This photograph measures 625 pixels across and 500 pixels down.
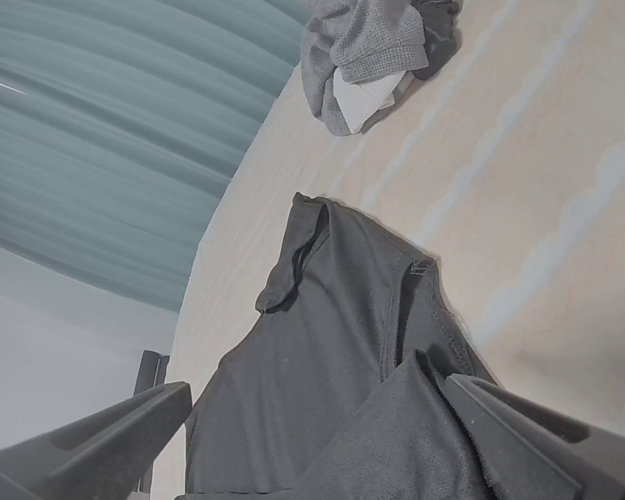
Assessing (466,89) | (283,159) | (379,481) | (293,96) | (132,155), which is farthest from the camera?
(132,155)

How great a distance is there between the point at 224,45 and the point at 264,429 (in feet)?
5.062

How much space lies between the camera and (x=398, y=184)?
22.2 cm

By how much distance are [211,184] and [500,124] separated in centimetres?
173.4

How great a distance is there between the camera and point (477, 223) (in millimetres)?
147

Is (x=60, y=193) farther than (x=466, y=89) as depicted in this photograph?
Yes

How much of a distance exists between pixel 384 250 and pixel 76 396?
107.16 inches

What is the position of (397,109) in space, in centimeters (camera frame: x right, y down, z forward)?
(8.9, -14.7, 26.2)

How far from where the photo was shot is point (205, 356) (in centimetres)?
59.1

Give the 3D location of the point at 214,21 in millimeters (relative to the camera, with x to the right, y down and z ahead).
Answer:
(-473, -1106, 1050)

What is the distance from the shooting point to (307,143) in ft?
1.559

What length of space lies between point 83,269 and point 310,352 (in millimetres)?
2686

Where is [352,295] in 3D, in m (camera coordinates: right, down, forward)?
(0.030, 0.034, 0.202)

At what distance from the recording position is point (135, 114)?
1.289 metres

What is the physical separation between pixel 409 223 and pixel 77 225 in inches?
94.83

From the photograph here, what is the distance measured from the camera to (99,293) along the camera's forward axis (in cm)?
217.7

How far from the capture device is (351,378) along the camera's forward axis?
0.584 ft

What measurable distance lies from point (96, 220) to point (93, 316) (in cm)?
96.1

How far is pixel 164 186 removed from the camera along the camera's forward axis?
1628 millimetres

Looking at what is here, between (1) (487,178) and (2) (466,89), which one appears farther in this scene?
(2) (466,89)

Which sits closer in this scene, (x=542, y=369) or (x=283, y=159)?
(x=542, y=369)

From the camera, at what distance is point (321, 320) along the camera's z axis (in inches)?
9.14

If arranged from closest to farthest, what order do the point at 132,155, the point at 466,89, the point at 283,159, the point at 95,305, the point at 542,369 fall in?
1. the point at 542,369
2. the point at 466,89
3. the point at 283,159
4. the point at 132,155
5. the point at 95,305
